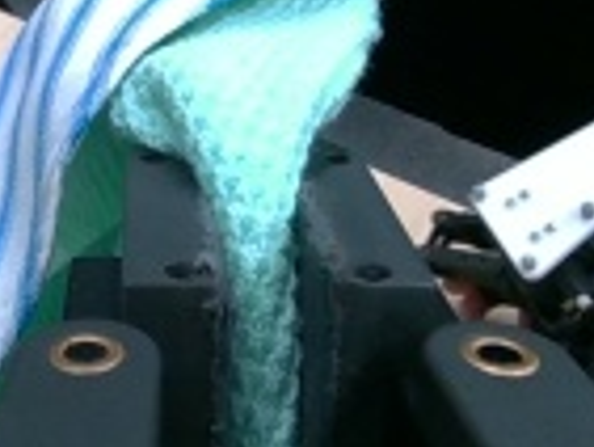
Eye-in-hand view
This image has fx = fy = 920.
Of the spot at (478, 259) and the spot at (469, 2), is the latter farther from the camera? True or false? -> True
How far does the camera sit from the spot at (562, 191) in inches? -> 16.2 in
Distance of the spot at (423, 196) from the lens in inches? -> 24.4 in
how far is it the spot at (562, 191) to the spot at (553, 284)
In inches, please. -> 1.7 in
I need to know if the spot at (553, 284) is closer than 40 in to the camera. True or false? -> True
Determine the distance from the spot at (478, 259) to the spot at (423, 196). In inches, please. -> 5.6 in
